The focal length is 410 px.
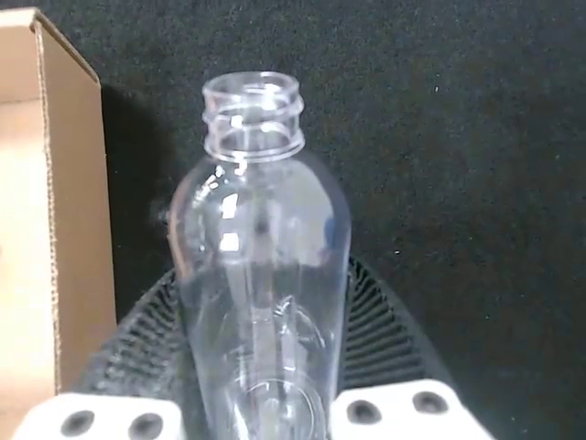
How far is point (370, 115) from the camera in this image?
192mm

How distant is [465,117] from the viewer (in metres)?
0.191

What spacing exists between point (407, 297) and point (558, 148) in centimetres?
9.6

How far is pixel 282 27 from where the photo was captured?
0.663 ft

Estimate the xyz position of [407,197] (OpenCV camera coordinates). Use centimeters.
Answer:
(5.4, -0.8, 18.5)

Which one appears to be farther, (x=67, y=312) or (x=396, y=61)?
(x=396, y=61)

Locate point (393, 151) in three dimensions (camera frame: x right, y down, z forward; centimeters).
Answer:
(4.8, -2.9, 18.9)

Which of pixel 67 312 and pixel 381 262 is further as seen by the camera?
pixel 381 262

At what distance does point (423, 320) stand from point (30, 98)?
20.6 centimetres

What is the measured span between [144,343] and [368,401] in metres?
0.051

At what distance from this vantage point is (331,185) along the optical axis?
0.183m

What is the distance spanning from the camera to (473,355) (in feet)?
0.566

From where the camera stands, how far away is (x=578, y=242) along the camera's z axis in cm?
17.8

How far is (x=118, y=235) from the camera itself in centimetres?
18.5

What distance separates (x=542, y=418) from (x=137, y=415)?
166 millimetres

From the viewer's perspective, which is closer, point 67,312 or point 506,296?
point 67,312

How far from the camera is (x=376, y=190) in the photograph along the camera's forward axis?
186 mm
